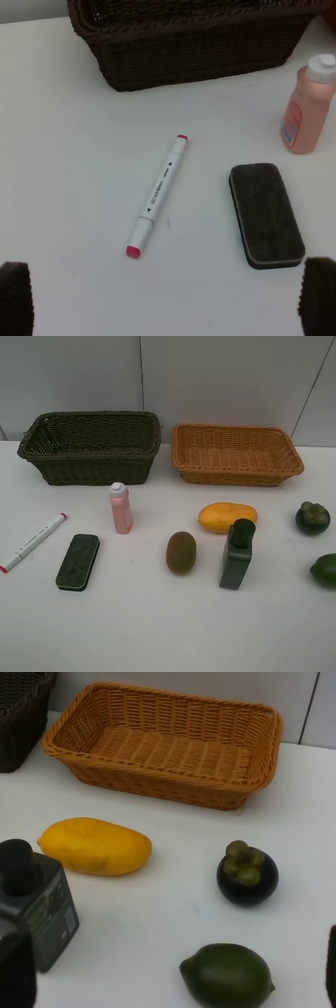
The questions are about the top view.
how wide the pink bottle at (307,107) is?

About 4.0 cm

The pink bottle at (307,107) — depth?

About 43.1 cm

